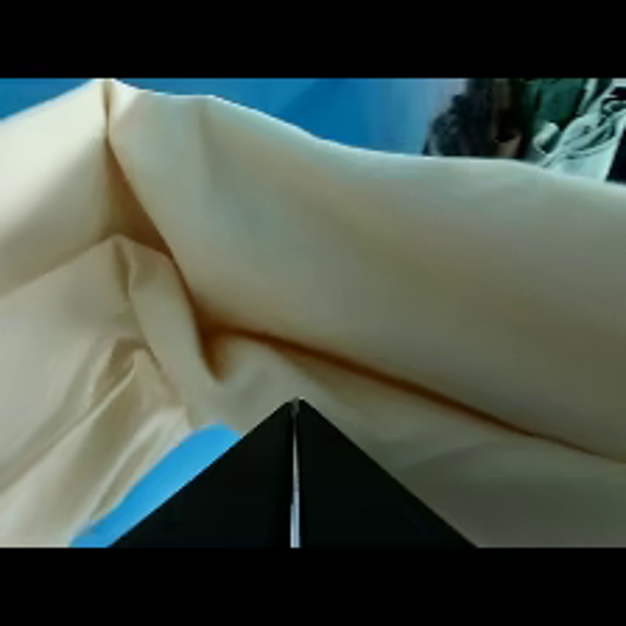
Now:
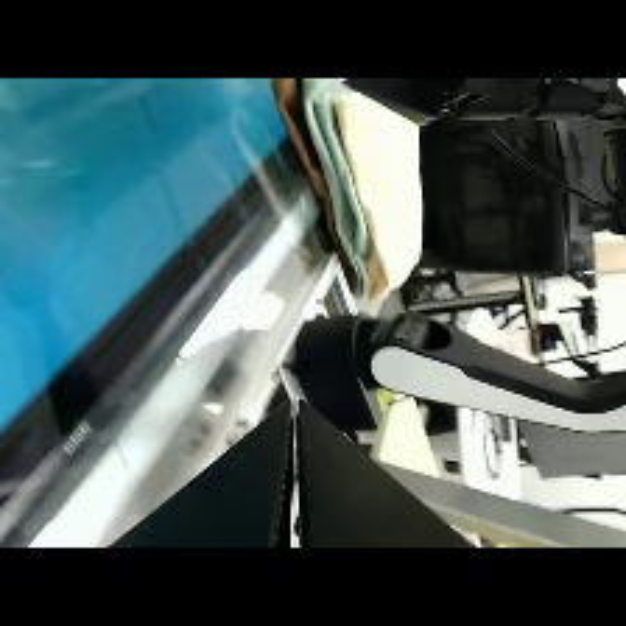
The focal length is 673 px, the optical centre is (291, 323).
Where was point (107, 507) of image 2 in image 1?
out of view
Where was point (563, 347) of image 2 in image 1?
out of view
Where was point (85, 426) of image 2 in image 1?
out of view
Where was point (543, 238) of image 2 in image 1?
out of view
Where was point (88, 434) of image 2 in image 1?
out of view
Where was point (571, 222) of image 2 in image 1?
out of view
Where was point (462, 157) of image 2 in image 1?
out of view
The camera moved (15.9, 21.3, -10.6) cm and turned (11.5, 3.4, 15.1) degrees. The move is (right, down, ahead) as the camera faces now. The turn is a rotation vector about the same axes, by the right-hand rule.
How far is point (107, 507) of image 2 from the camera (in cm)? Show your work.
In image 1: out of view, so can't triangulate
Depth by eye ≈ 48.9 cm
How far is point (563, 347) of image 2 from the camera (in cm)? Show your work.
In image 1: out of view, so can't triangulate
Depth by eye ≈ 306.0 cm
